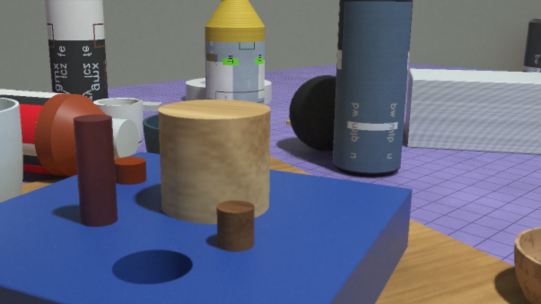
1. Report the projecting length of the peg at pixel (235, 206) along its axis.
0.016 m
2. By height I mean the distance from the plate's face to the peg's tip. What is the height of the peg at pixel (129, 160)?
0.011 m
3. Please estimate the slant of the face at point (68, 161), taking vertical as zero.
27 degrees
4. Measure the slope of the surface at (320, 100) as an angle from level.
62 degrees
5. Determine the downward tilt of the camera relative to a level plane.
14 degrees
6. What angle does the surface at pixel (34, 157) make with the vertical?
21 degrees
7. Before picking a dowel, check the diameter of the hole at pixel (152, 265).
0.029 m
